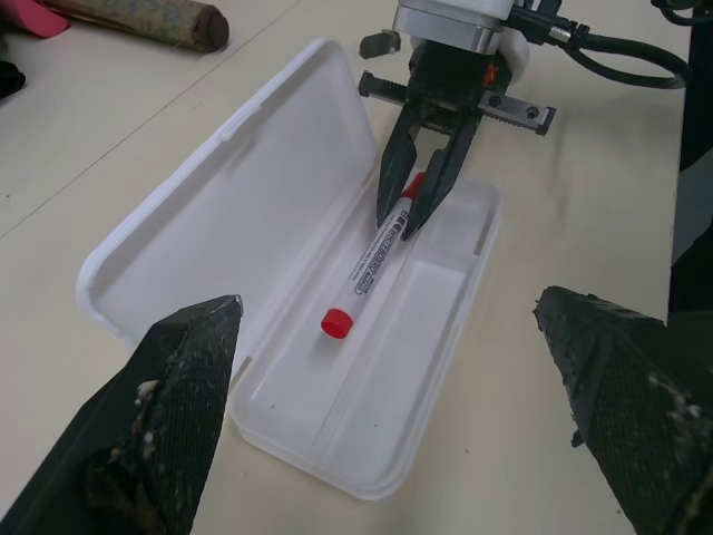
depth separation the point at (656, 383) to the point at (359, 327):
0.18 meters.
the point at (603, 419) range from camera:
0.08 meters.
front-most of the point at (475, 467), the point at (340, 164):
The point at (475, 467).
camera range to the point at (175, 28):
0.41 meters.
